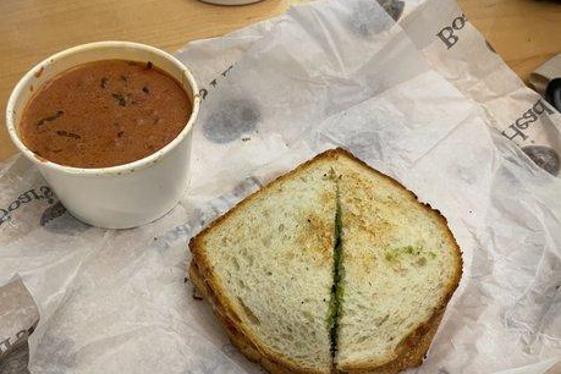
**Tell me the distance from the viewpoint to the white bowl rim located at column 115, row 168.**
roughly 17.7 inches

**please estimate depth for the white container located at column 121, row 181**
roughly 18.1 inches

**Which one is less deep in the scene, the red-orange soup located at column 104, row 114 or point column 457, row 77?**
the red-orange soup located at column 104, row 114

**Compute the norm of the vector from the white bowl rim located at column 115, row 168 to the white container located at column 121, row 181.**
roughly 0.5 inches

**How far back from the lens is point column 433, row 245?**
roughly 18.3 inches

